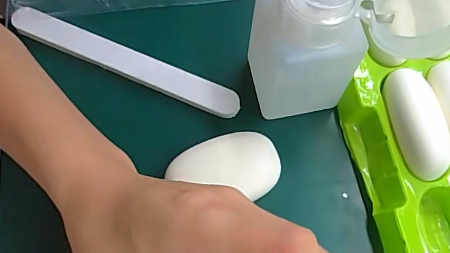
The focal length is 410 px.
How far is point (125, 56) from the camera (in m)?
0.282
